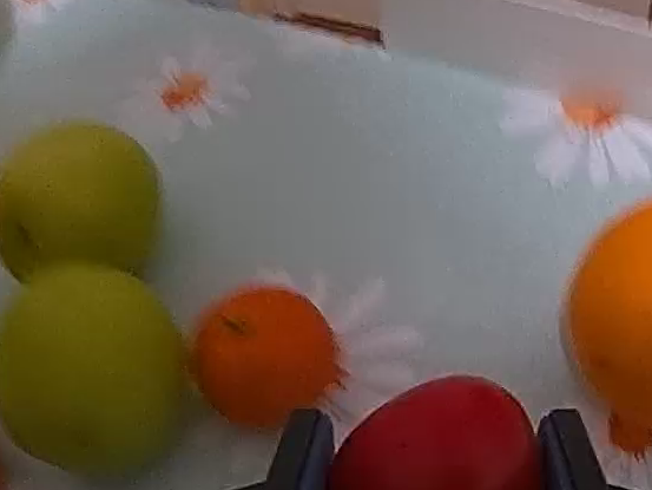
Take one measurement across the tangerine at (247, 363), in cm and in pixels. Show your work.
Physical size ≈ 3.5 cm
Edges: (200, 389), (326, 321)
Size in the image = sqrt((326 - 200)^2 + (389 - 321)^2) = 143 px
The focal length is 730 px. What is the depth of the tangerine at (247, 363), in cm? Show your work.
Distance from the camera = focal length * physical size / size in the image = 730 * 3.5 / 143 = 17.9 cm
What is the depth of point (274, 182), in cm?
23.4
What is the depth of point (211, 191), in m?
0.234
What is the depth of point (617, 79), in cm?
23.0
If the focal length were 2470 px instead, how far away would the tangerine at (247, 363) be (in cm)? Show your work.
Distance from the camera = focal length * physical size / size in the image = 2470 * 3.5 / 143 = 60.5 cm
